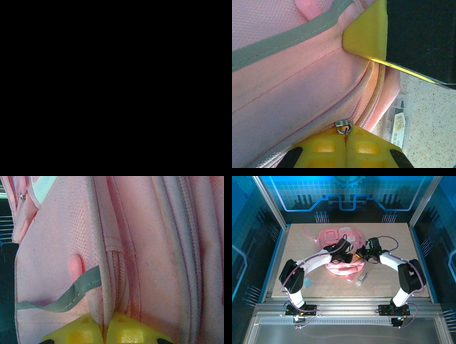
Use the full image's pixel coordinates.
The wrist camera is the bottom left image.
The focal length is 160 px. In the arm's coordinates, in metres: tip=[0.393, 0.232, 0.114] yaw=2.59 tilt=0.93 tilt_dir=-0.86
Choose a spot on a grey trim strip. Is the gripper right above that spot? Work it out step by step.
Grey trim strip: at (67, 296)
Going straight down, the gripper lands at: (104, 321)
Gap right in the image: about -0.023 m
Gap up in the image: about 0.011 m
Image right, in the arm's axes = (cos(yaw), sin(yaw)) = (cos(2.59), sin(2.59)) = (-0.852, 0.524)
Image up, in the arm's axes = (-sin(yaw), cos(yaw)) = (-0.524, -0.852)
Move = gap right * image right + gap up * image up = -0.023 * (-0.852, 0.524) + 0.011 * (-0.524, -0.852) = (0.014, -0.021) m
New position = tip + move = (0.393, 0.232) + (0.014, -0.021) = (0.407, 0.211) m
Distance to move = sqrt(0.014^2 + (-0.021)^2) = 0.025 m
Lined up (within 0.02 m)? 0.025 >= 0.02, so no
